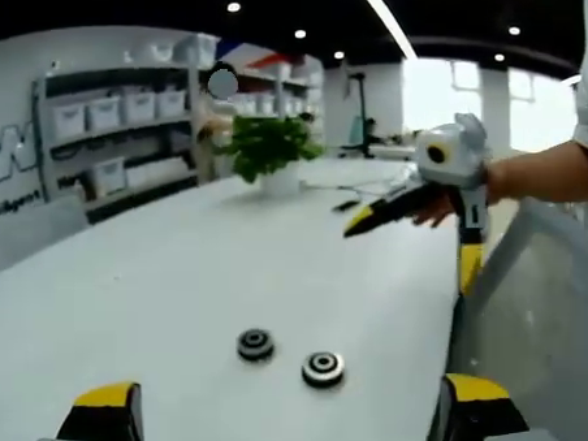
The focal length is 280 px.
### how far point x=128, y=151 from point x=333, y=96
Use cm.
around 369.3cm

### Which of point x=185, y=198 or point x=333, y=96 is the shorter distance from the camera?
point x=185, y=198

### What's the spatial distance between point x=174, y=418 and point x=383, y=371, in cm?
around 22.2cm

### How far from the camera would you say point x=513, y=221 is, in cm?
around 28.1cm

### Depth to point x=383, y=371, please. Use cm.
around 25.2cm

